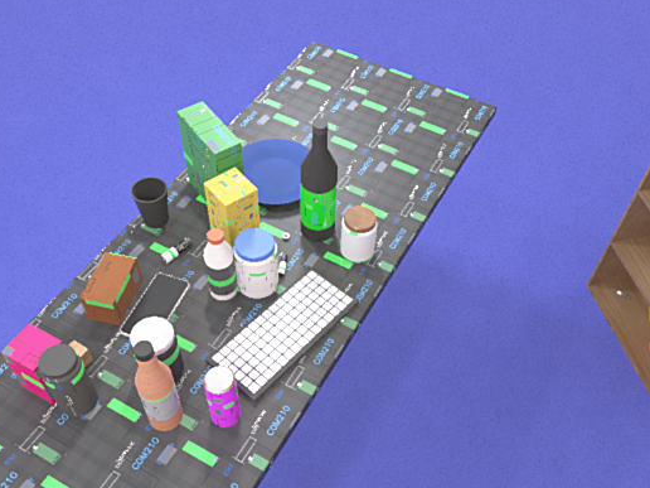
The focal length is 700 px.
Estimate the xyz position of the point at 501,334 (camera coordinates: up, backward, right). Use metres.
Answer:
(-0.309, -2.360, 0.605)

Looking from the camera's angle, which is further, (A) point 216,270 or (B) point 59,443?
(A) point 216,270

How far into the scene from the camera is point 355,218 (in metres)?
1.425

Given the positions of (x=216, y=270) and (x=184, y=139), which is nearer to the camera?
(x=216, y=270)

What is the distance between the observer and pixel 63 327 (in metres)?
1.371

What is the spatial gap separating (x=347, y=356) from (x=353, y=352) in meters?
0.026

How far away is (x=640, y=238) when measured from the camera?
231.8 cm

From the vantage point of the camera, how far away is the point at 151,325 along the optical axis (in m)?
1.233

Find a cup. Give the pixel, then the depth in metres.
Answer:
(154, 209), 1.487 metres

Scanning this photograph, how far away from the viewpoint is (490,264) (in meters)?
2.559

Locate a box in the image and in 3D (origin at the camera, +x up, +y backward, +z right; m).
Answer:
[207, 146], at (0.196, -1.418, -0.237)

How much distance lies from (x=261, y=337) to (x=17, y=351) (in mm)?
431

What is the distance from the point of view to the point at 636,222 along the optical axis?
2.251 m

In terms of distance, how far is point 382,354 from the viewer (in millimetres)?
2298

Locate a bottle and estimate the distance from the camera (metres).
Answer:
(219, 266), 1.338 metres

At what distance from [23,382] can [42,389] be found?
61 mm

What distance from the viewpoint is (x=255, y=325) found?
136.3 cm

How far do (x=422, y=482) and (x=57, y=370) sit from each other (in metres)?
1.243

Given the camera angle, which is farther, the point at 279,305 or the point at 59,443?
the point at 279,305

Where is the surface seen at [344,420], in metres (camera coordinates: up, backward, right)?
(-0.546, -2.143, 0.061)
